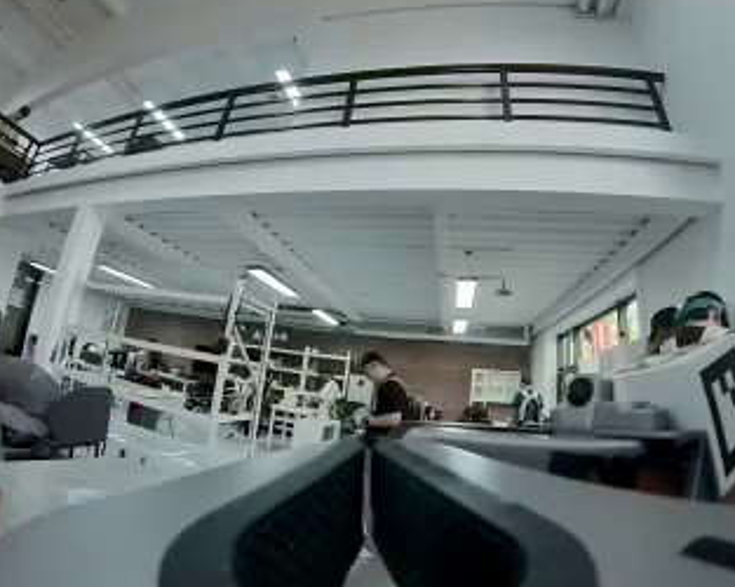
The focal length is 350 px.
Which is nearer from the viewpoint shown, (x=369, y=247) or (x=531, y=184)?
(x=531, y=184)

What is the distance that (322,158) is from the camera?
2416 mm

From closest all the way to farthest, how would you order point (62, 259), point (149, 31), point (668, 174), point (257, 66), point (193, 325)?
point (668, 174) → point (62, 259) → point (149, 31) → point (257, 66) → point (193, 325)

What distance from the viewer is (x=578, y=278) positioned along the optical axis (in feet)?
13.431

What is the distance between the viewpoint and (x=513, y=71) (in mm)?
2520

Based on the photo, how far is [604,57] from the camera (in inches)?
100.03

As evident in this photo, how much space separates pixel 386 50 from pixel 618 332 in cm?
417.3

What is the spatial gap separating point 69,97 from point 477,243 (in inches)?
356.80

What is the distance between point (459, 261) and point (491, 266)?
0.422 meters

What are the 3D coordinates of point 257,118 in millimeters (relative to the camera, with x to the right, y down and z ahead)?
(-1033, -1620, 2973)

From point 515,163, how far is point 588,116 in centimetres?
103.1

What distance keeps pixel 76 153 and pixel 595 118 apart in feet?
19.571

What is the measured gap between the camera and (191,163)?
2614 millimetres

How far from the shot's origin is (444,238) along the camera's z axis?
3124mm

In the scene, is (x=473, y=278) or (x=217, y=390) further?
(x=473, y=278)

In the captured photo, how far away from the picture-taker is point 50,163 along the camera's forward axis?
155.30 inches

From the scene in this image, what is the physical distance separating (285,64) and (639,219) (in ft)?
19.382

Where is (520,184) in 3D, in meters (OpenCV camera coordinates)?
(0.974, -0.685, 2.080)

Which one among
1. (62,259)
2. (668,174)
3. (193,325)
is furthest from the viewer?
(193,325)

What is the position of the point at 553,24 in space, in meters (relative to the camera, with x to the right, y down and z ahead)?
(1.899, -2.689, 2.758)

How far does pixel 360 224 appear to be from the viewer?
138.69 inches

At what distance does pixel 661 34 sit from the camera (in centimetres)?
207.0

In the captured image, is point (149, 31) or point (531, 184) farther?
point (149, 31)
